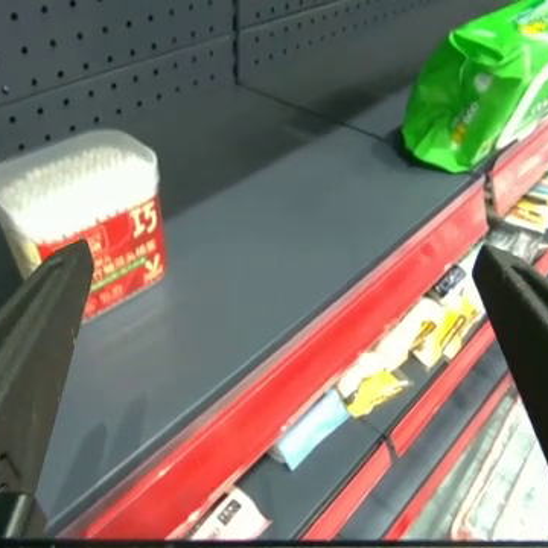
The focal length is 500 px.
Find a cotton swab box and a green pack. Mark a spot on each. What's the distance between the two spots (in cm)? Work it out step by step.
Cotton swab box: at (72, 192), depth ≈ 27.2 cm
Green pack: at (512, 63), depth ≈ 36.0 cm
Offset in the image plane ≈ 30.5 cm
Depth offset = 36.0 - 27.2 = 8.8 cm
Distance = √(offset in the image plane² + depth offset²) = √(30.5² + 8.8²) = 31.7 cm
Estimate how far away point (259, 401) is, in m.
0.284
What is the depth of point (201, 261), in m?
0.351
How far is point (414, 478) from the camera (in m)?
1.073
